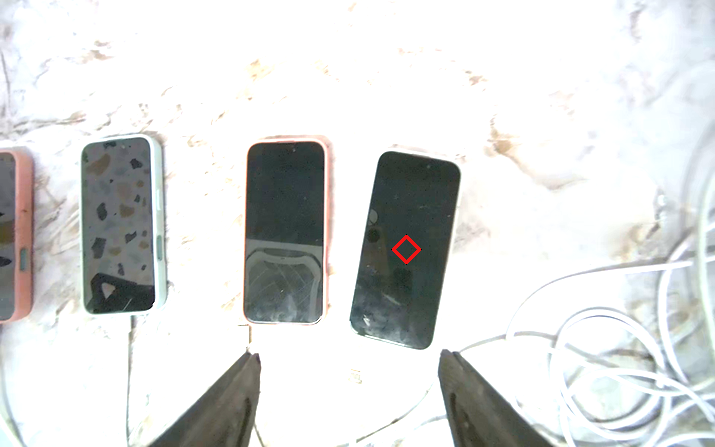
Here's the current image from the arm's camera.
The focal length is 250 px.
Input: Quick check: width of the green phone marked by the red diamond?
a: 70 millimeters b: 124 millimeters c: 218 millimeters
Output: a
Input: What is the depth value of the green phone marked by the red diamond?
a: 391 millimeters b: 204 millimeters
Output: b
